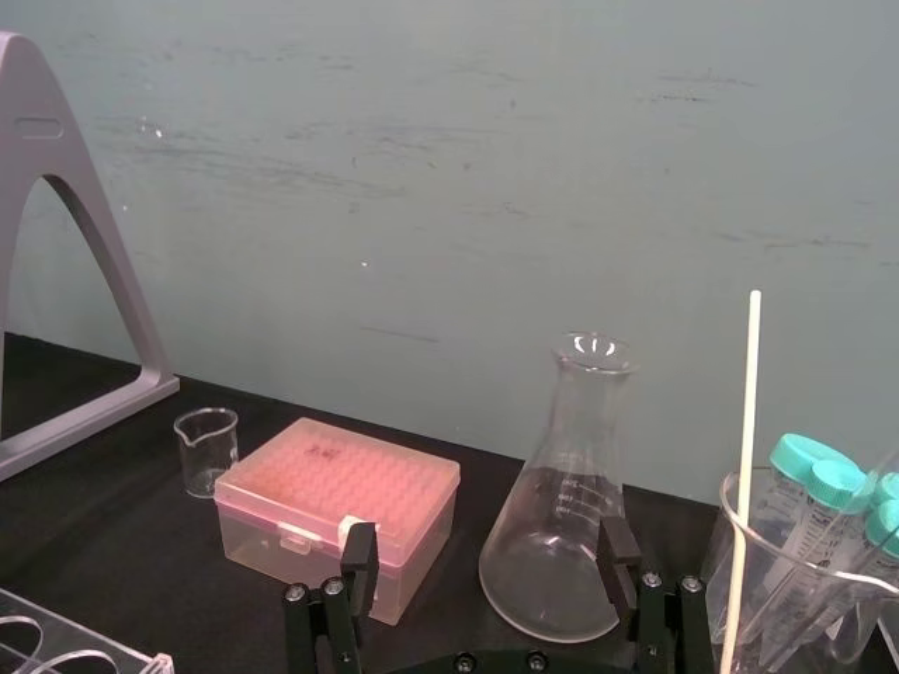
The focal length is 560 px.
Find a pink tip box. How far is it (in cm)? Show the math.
Position in the image: (319, 478)
Edges: (233, 466), (438, 550)
Size in the image = √((438 − 233)² + (550 − 466)²) = 222 px
True size ≈ 12.6 cm
Depth = focal length × true size ÷ size in the image = 560 × 12.6 ÷ 222 = 31.8 cm
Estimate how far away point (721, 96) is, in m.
0.529
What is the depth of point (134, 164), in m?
0.783
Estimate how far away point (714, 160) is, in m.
0.550
